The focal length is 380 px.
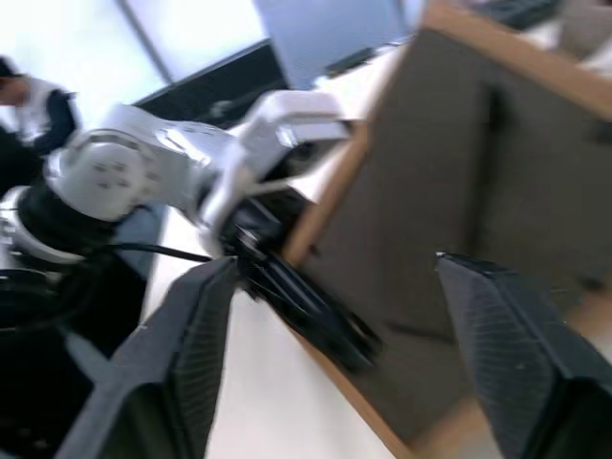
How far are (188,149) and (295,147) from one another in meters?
0.097

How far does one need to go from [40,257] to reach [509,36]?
0.303 m

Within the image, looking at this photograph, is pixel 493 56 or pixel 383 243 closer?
pixel 493 56

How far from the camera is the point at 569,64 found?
4.27 inches

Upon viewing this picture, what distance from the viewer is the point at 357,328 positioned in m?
0.175

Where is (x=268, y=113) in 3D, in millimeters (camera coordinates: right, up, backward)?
(-15, 52, -170)

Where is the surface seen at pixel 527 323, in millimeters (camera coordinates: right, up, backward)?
(39, -16, -64)

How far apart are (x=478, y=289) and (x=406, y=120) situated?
87 mm

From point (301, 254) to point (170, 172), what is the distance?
110mm

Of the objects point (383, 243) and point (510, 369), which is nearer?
point (510, 369)

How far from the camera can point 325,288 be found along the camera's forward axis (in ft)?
0.616

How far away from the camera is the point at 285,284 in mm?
190

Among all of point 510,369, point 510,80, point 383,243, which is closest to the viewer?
point 510,369

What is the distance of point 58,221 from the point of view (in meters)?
0.252

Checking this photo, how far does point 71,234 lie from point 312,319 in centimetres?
18.7

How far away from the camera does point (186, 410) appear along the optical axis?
0.062 metres

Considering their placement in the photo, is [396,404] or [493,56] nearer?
[493,56]

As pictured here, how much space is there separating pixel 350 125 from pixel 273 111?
40 millimetres

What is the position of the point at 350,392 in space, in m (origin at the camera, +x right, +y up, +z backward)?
(0.026, -0.085, -0.195)

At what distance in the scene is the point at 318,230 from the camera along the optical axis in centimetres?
18.5

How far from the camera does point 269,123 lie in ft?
0.559

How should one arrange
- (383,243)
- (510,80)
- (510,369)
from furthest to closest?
(383,243)
(510,80)
(510,369)

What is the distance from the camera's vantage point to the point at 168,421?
0.059 meters
